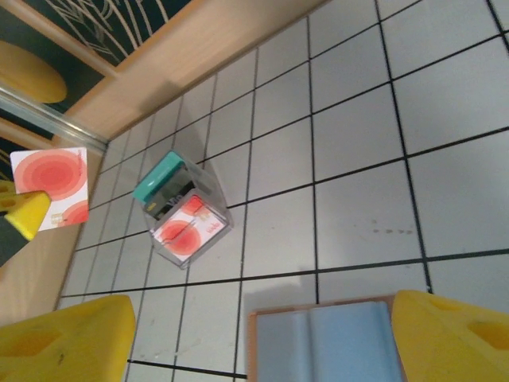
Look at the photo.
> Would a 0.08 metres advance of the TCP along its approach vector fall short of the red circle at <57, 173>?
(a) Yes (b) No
a
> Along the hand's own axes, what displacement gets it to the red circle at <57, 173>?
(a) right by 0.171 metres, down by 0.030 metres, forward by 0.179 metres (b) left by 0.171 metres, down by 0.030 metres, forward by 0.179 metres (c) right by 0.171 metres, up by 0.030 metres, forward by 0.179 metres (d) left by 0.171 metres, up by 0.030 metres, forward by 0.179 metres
b
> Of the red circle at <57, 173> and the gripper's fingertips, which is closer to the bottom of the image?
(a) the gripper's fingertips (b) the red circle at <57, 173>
a
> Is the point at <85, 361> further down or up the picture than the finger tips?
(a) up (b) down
b
